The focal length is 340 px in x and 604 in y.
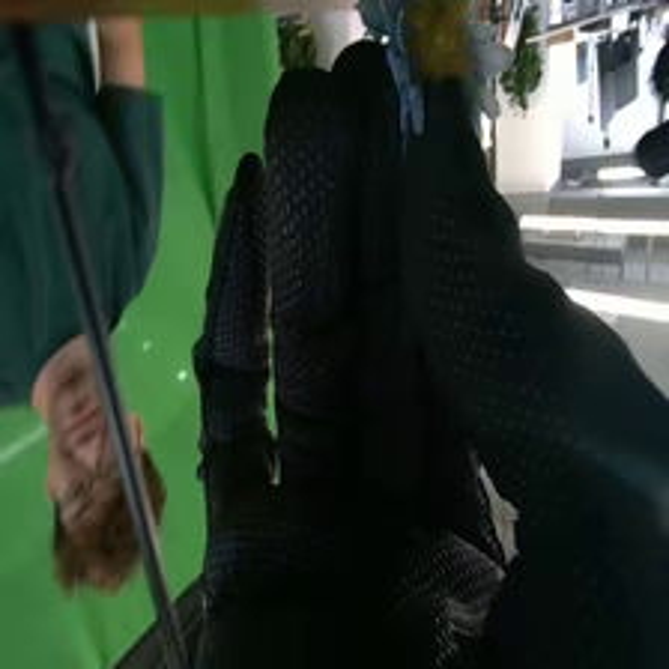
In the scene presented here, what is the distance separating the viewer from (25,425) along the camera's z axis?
3.548 feet

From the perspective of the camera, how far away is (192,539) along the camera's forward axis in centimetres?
143.7

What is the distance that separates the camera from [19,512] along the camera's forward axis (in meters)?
1.075

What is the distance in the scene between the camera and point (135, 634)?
53.62 inches

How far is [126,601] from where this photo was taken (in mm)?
1332

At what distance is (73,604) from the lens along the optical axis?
1191mm

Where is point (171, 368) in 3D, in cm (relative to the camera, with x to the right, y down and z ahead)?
(-61.1, 7.6, 123.8)

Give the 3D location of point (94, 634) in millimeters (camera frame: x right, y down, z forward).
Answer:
(-906, 633, 1243)

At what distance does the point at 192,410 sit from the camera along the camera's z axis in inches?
53.09

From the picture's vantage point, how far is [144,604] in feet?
4.554

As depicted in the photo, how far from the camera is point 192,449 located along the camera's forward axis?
1.374m
